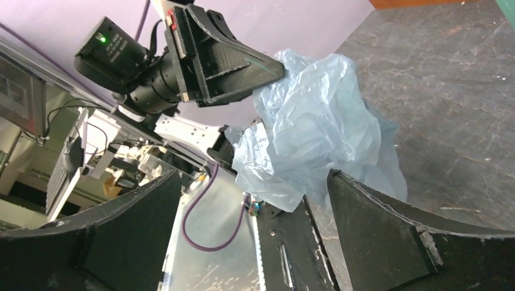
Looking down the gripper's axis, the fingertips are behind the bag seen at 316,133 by 4.9 cm.
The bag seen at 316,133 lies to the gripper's right.
